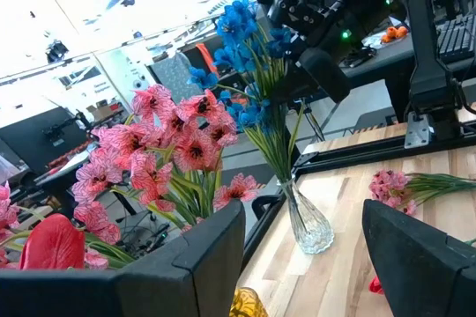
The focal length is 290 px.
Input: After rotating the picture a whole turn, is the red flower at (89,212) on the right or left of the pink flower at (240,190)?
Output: left
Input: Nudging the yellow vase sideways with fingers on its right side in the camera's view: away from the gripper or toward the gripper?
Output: away from the gripper
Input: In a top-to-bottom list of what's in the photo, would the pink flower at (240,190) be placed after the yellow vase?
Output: no
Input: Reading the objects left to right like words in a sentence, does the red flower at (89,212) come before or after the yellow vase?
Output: before
